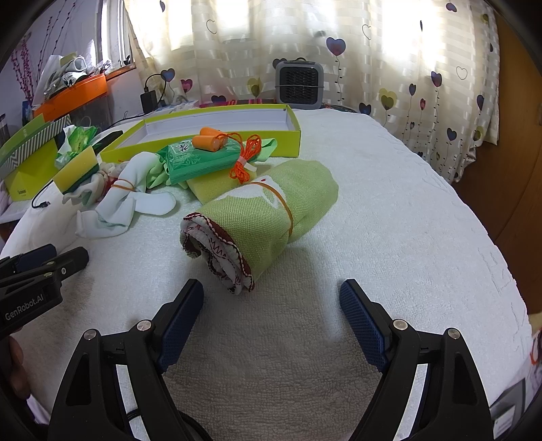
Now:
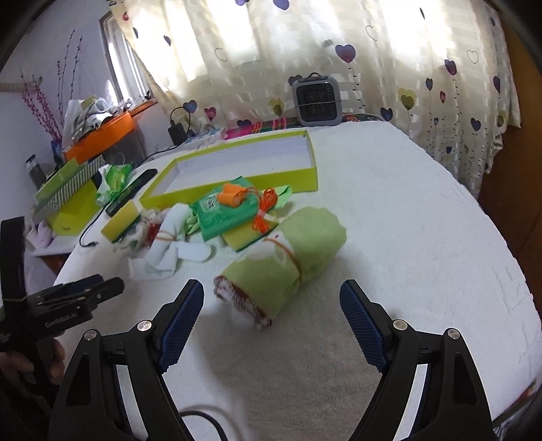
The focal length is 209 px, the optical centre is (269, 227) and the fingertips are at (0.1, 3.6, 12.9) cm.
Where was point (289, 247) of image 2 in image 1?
[279, 191]
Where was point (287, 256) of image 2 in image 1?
[278, 201]
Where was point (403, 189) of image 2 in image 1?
[386, 169]
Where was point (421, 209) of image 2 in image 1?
[405, 188]
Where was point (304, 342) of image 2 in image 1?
[295, 312]
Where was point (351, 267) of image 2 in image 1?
[341, 230]
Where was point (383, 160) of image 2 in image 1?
[363, 143]
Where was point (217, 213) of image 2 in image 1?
[190, 156]
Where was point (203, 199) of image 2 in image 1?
[174, 143]
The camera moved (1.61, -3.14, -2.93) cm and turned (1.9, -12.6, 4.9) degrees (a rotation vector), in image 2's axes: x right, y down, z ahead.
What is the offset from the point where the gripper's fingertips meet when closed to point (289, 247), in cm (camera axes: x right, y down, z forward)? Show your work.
In image 1: (279, 191)
Lens distortion: small
Corrected for the turn = (279, 191) rotated by (-1.9, 12.6, -4.9) degrees = (323, 194)
Disparity in y = 194 - 247 = -53 px
Pixels from centre = 194 - 227 = -33 px
Depth = (focal length × move down - pixels from centre × move ahead) / disparity = (209 × (-3.14) - (-33) × (-2.93)) / (-53) = (-656.26 - 96.69) / (-53) = -752.95 / (-53) = 14.2 cm
Right of the camera = (x - centre x) × depth / focal length = (289 - 269) × 14.2 / 209 = 1.4 cm
Down from the camera = (y - centre y) × depth / focal length = (247 - 227) × 14.2 / 209 = 1.4 cm
Offset = (right, down, depth) - fingertips = (1.4, 1.4, 14.2) - (0.1, 3.6, 12.9) = (1.3, -2.2, 1.3) cm
Between the fingers? no
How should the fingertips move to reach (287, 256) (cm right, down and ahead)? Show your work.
In image 1: (278, 201)
Lens distortion: small
Corrected for the turn = (278, 201) rotated by (-1.9, 12.6, -4.9) degrees = (323, 205)
Disparity in y = 205 - 256 = -51 px
Pixels from centre = 205 - 227 = -22 px
Depth = (focal length × move down - pixels from centre × move ahead) / disparity = (209 × (-3.14) - (-22) × (-2.93)) / (-51) = (-656.26 - 64.46) / (-51) = -720.72 / (-51) = 14.1 cm
Right of the camera = (x - centre x) × depth / focal length = (287 - 269) × 14.1 / 209 = 1.2 cm
Down from the camera = (y - centre y) × depth / focal length = (256 - 227) × 14.1 / 209 = 2.0 cm
Offset = (right, down, depth) - fingertips = (1.2, 2.0, 14.1) - (0.1, 3.6, 12.9) = (1.1, -1.6, 1.2) cm
Between the fingers? no
